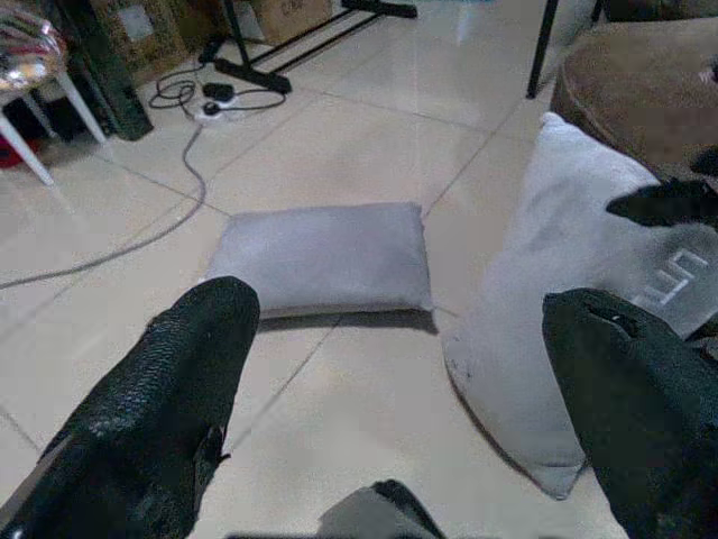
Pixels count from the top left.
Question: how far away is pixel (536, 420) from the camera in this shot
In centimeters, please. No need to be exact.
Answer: The camera is 51 cm from pixel (536, 420).

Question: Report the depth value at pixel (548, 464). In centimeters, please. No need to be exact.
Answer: Its depth is about 55 cm.

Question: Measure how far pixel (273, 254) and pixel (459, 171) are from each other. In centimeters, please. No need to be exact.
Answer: They're about 48 cm apart.

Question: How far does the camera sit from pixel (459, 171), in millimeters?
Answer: It's 1020 mm away.

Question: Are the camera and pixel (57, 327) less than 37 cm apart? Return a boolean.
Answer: False

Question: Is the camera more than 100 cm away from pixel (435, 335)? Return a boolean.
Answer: False

